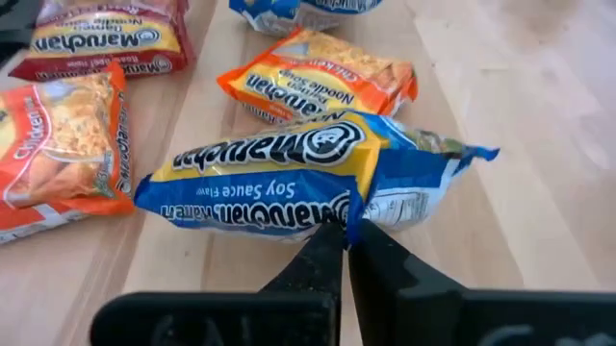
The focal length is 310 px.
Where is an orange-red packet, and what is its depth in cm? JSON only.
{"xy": [315, 76], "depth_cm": 24.2}
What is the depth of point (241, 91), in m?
0.243
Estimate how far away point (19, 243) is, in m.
0.190
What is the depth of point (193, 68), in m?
0.297
